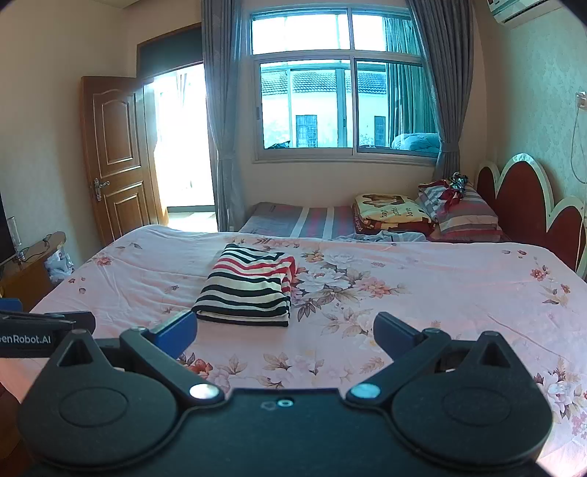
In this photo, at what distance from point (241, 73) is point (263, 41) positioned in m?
0.389

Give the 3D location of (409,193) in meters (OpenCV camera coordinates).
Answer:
(1.035, -0.482, 2.142)

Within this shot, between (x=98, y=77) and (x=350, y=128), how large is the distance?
2286 millimetres

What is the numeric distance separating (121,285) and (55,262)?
140.3 centimetres

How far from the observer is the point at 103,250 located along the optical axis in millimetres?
838

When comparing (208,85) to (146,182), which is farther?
(146,182)

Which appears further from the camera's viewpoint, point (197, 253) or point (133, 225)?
point (133, 225)

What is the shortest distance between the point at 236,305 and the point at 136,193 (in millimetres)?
2345

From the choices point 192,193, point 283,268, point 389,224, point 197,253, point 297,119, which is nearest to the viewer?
point 283,268

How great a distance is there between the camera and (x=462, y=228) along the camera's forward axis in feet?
4.755

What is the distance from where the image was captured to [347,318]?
22.49 inches

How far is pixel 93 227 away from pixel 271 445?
8.467ft

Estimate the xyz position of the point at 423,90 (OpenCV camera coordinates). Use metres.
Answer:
(1.296, -1.517, 2.048)

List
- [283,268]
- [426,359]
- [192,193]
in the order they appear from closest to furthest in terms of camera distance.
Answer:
[426,359] < [283,268] < [192,193]

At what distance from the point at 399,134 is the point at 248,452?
9.488 feet

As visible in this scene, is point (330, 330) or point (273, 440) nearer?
point (273, 440)

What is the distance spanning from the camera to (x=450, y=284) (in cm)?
64.4

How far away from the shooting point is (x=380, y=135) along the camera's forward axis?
7.492 feet

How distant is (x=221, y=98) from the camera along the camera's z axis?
194.9cm

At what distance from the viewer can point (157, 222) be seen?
8.890ft

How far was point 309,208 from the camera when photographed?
7.357 feet

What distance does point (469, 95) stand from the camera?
5.495 feet

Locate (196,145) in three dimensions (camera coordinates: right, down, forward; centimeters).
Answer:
(-114.8, -132.0, 314.8)
